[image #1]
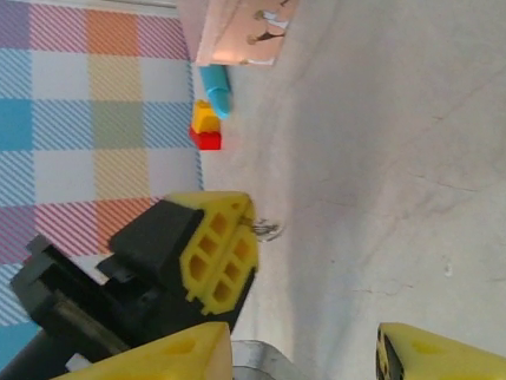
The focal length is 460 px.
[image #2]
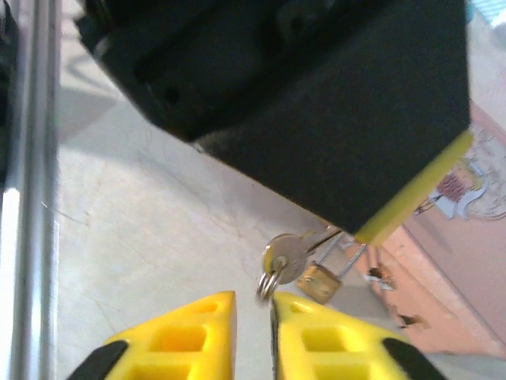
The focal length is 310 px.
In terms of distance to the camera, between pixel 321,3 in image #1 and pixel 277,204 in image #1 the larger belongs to pixel 277,204 in image #1.
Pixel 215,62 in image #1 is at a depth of 466 mm.
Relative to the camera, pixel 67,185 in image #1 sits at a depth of 773 mm.
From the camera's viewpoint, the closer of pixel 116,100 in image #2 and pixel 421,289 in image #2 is pixel 421,289 in image #2.
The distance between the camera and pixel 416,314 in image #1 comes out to 306 mm.
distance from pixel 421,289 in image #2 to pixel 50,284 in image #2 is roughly 280 mm
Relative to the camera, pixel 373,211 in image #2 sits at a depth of 60 mm.
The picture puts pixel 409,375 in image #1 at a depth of 68 mm.
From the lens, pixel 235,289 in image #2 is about 261 mm away.
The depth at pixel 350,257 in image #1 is 375 mm.
